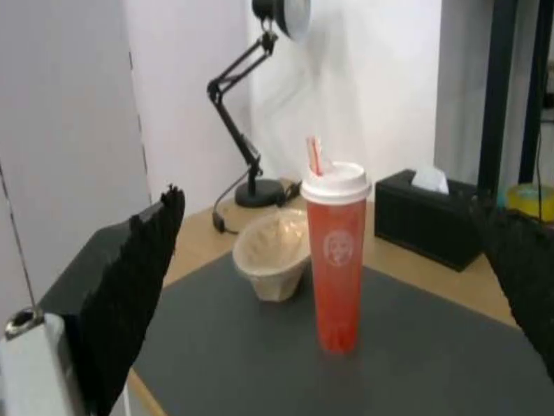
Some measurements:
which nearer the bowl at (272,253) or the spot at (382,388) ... the spot at (382,388)
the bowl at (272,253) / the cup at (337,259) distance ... 0.242 metres
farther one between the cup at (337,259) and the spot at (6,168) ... the spot at (6,168)
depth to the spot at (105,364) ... 0.075 metres
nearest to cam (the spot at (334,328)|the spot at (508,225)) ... the spot at (508,225)
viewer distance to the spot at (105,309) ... 0.076 metres
